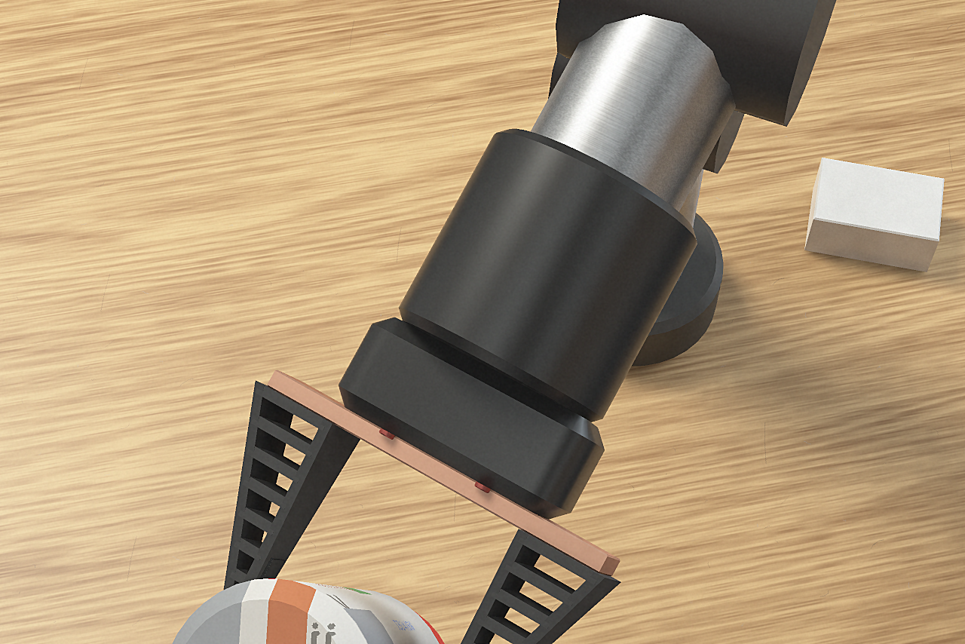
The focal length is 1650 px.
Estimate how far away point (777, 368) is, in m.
0.816
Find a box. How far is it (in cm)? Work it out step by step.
Pixel: (875, 214)
Opposite edges: (811, 203), (939, 226)
Span in the image = √((939 − 811)² + (226 − 203)²) = 130 px
Actual span ≈ 6.5 cm
Distance = focal length × actual span / span in the image = 1650 × 6.5 / 130 = 82.5 cm
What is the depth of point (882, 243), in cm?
83.8
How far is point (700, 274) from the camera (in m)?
0.805
